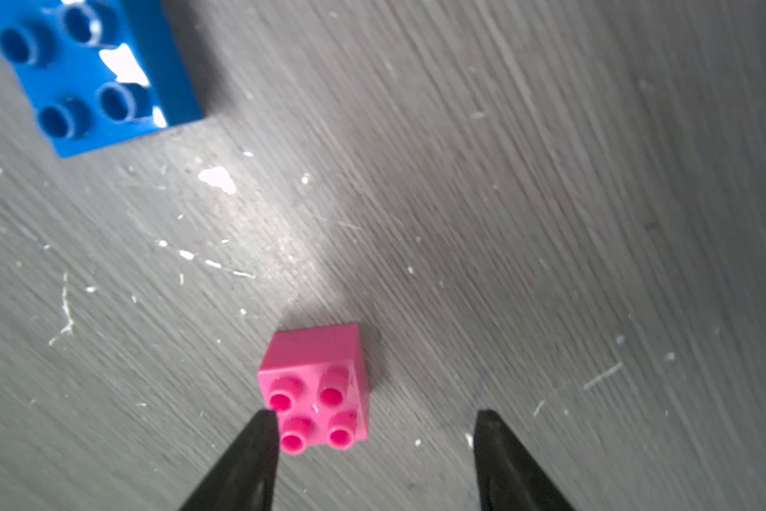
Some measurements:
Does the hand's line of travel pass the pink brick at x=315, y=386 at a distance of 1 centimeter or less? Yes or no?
no

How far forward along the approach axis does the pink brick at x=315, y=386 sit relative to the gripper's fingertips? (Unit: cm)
1.6

